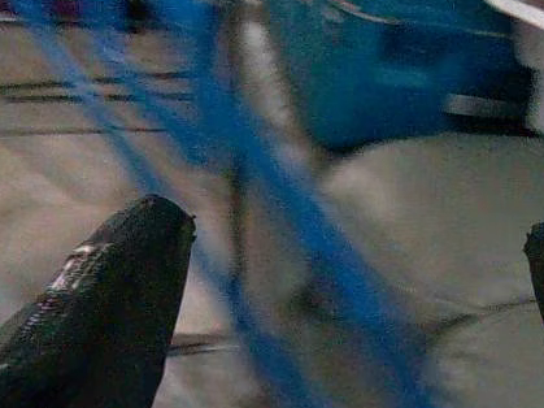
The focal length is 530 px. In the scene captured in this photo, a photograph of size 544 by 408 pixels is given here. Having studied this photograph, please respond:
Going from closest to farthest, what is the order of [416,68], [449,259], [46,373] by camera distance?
[46,373] < [449,259] < [416,68]

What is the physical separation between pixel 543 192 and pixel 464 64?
15.0 cm

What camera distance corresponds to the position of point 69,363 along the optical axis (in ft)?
0.205

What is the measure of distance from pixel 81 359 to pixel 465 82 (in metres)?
0.492

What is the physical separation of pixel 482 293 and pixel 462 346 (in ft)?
0.125

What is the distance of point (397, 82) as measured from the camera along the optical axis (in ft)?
1.594

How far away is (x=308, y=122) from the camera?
1.969 feet

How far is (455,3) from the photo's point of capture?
1.446 ft

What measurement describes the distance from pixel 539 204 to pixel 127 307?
0.377 meters

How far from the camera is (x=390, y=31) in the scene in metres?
0.455

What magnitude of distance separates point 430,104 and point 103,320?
1.576ft

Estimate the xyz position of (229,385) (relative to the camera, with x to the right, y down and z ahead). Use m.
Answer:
(-0.067, 0.292, 0.855)

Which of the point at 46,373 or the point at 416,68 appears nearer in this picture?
the point at 46,373

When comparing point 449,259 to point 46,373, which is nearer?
point 46,373

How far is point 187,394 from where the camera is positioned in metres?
0.846

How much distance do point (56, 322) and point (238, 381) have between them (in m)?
0.841

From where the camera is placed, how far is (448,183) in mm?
398

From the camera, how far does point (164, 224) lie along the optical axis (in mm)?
93

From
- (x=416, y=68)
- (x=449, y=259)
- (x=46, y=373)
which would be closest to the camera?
(x=46, y=373)

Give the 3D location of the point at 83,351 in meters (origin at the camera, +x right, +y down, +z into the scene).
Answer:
(-0.022, 0.017, 0.064)

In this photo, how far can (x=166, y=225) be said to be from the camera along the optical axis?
93 mm

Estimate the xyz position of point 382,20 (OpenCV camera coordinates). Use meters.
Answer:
(0.096, -0.158, 0.451)
